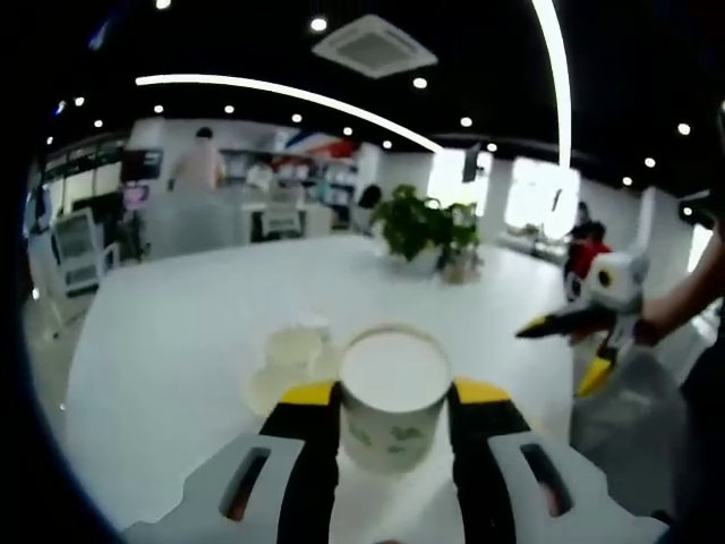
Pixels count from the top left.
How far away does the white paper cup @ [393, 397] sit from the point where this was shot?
89 mm from the camera.
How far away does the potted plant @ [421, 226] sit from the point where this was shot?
760 mm from the camera.
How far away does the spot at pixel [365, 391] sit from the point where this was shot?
91 mm from the camera.
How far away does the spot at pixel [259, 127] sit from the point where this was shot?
3853 mm from the camera.
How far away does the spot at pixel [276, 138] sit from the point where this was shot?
4201 mm from the camera.
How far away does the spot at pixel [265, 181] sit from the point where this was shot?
3639 mm from the camera.
